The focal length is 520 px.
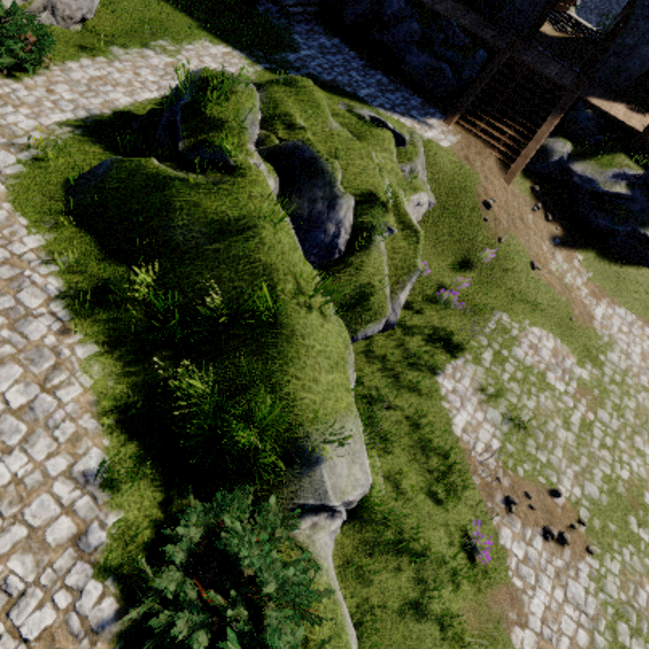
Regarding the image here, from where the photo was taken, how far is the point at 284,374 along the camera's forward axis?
7.78m

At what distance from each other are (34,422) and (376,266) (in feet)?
28.5

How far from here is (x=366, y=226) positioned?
1312cm

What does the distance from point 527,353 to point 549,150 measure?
338 inches

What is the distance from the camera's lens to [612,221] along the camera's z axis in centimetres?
2050

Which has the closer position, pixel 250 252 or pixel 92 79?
pixel 250 252

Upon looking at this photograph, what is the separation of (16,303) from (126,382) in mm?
1978

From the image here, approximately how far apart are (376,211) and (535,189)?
29.7 ft

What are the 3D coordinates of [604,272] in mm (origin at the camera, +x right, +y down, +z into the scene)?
(10534, -2112, 20856)

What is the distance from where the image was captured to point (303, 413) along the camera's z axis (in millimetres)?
7667

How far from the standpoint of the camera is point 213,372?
306 inches

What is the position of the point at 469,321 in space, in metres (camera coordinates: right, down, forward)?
(4.22, -0.20, 16.01)

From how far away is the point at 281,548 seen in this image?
289 inches

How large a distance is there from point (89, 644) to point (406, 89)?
19.8m

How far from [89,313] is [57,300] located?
20.1 inches

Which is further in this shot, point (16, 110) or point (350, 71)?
point (350, 71)

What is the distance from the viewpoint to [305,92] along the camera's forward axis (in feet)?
47.2

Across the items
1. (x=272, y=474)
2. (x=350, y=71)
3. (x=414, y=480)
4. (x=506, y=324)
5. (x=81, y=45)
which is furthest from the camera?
(x=350, y=71)

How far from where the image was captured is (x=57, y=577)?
584cm

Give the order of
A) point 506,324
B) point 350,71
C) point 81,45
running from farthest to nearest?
point 350,71
point 506,324
point 81,45

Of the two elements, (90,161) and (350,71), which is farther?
(350,71)

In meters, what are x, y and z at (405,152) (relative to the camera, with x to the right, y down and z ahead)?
(2.49, -5.55, 16.30)

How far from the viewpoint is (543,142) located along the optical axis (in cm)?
1996
